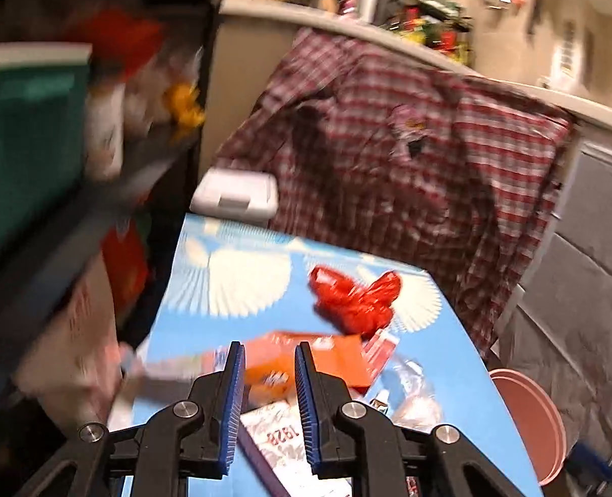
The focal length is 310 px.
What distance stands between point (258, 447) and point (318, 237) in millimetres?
760

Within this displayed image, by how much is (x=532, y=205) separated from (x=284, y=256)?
1.836 ft

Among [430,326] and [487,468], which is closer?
[487,468]

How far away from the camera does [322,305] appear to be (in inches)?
18.01

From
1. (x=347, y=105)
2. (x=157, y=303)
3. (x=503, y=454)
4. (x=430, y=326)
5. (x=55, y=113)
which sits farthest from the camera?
(x=347, y=105)

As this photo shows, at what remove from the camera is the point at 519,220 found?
1.888 feet

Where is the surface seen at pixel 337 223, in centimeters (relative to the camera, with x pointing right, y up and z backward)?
(9.4, 7.6, -91.9)

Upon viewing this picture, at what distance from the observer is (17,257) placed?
0.546ft

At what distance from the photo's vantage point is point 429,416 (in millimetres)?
270

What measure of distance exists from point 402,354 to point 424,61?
0.788 meters

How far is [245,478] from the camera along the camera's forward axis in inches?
8.25

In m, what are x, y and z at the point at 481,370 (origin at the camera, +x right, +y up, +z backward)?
(0.275, -0.177, -0.395)

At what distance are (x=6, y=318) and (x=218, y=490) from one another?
21.3cm

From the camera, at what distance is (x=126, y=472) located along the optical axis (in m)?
0.054

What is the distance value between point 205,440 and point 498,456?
1.278ft

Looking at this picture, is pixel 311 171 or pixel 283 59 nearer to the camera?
pixel 283 59

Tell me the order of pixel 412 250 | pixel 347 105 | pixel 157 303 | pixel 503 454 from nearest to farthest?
pixel 503 454
pixel 157 303
pixel 347 105
pixel 412 250

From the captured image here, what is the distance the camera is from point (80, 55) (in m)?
0.195

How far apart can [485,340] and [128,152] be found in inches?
35.29

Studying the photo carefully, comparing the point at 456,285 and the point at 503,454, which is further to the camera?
the point at 456,285

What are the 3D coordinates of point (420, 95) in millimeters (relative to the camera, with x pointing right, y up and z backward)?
(296, 389, -682)

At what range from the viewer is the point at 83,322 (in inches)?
12.53

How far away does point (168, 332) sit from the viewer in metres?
0.320
